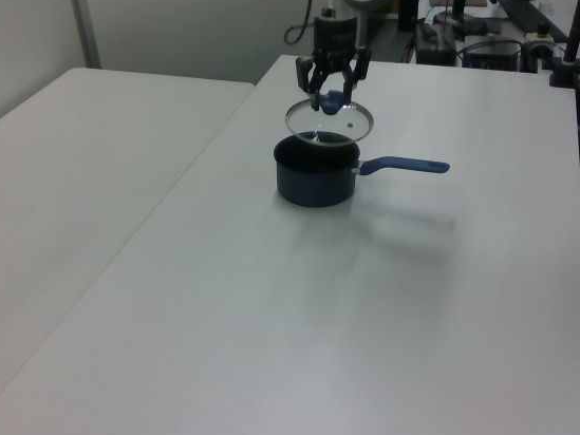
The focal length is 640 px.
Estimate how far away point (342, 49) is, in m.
1.12
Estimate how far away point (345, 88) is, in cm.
121.9
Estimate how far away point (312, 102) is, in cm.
120.5
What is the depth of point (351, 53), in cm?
116.3
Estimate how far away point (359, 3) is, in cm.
95.4
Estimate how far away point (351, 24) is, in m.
1.10
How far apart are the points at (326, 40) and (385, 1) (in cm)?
18.0
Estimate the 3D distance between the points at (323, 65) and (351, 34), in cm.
7.5
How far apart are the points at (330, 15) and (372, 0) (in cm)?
14.3
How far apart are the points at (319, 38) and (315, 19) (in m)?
0.04
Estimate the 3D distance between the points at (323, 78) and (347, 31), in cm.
9.7
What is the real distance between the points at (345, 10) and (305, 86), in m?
0.15
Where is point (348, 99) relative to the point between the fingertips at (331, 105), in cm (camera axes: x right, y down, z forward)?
3.1, -0.9, -0.5
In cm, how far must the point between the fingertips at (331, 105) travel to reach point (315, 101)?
4.2
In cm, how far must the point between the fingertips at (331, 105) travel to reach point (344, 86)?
4.3
